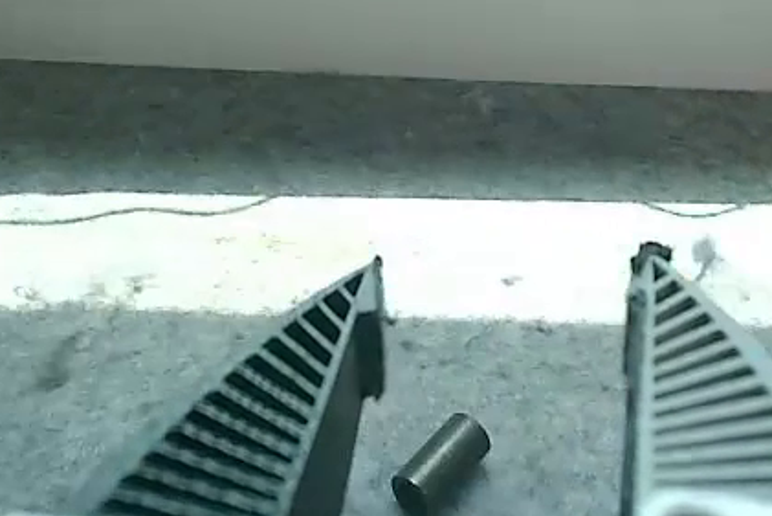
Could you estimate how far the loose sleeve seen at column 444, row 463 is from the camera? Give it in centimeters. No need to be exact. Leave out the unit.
28
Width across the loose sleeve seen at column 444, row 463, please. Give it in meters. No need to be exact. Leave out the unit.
0.02
